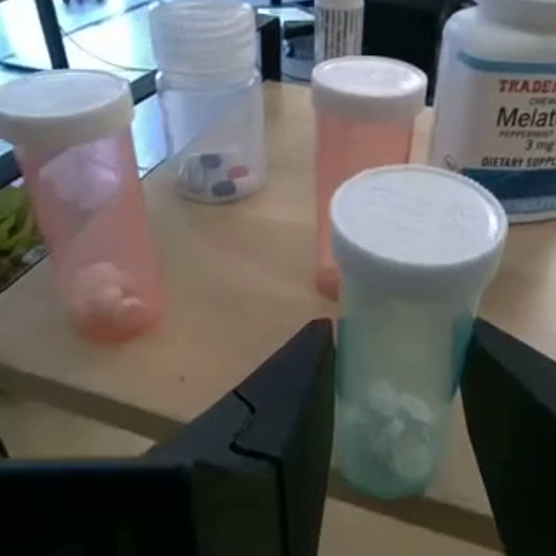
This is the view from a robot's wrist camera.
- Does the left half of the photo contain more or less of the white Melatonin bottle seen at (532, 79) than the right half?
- less
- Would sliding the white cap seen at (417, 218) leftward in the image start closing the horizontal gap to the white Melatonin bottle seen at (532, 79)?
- no
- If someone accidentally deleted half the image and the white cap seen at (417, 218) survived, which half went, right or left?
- left
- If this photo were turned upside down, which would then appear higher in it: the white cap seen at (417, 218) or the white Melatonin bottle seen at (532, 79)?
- the white cap
